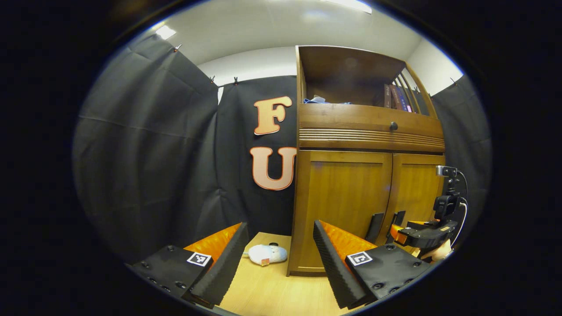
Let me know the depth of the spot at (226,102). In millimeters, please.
The spot at (226,102) sits about 1010 mm away.
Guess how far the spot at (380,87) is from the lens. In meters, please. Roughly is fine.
It's about 0.66 m away.
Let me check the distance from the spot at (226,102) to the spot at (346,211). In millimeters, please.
1153 mm or so.
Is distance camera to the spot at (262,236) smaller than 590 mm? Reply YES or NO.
NO
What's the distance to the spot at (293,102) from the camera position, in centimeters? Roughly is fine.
Approximately 90 cm.
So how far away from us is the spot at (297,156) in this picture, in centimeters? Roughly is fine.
I'd estimate 40 cm.
